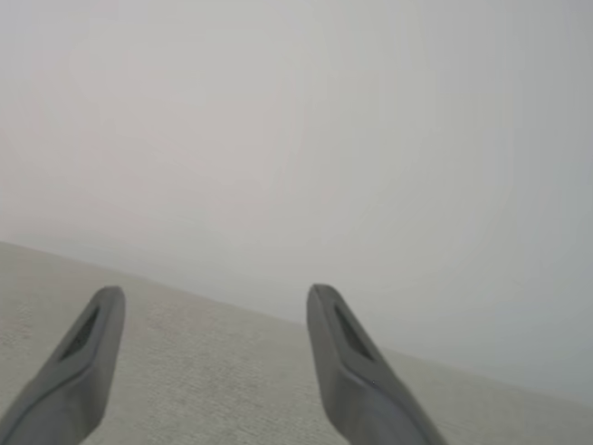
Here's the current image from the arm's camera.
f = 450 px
Which is farther away in this picture, the spot at pixel (x=49, y=291) or the spot at pixel (x=284, y=440)? Reply in plain English.
Answer: Comparing how far the spot at pixel (x=49, y=291) and the spot at pixel (x=284, y=440) are from the camera, the farther is the spot at pixel (x=49, y=291).
Distance of the spot at pixel (x=276, y=255) from the lens? (in centimetres) Reply in plain English.
Answer: Seen from the camera, the spot at pixel (x=276, y=255) lies at a depth of 52.9 centimetres.
Compared with the spot at pixel (x=358, y=146), is the spot at pixel (x=530, y=427) farther from the camera? Yes or no?
Answer: No
Please estimate how far the spot at pixel (x=306, y=209) lies from the spot at pixel (x=530, y=427). (in centimetres) Reply in plain English.
Answer: The real-world distance between the spot at pixel (x=306, y=209) and the spot at pixel (x=530, y=427) is approximately 26.7 centimetres.
The spot at pixel (x=306, y=209) or the spot at pixel (x=280, y=378): which one is nearer the camera? Reply in plain English.
Answer: In the depth comparison of the spot at pixel (x=306, y=209) and the spot at pixel (x=280, y=378), the closer one is the spot at pixel (x=280, y=378).
Give the 3D distance separating the spot at pixel (x=284, y=440) and the spot at pixel (x=276, y=255). (in centimetres) Reply in plain English.
Answer: The distance separating the spot at pixel (x=284, y=440) and the spot at pixel (x=276, y=255) is roughly 26.2 centimetres.
Measure the spot at pixel (x=280, y=378) to the spot at pixel (x=358, y=146), straight line. (in centimetres) Reply in plain English.
Answer: The Euclidean distance from the spot at pixel (x=280, y=378) to the spot at pixel (x=358, y=146) measures 23.7 centimetres.
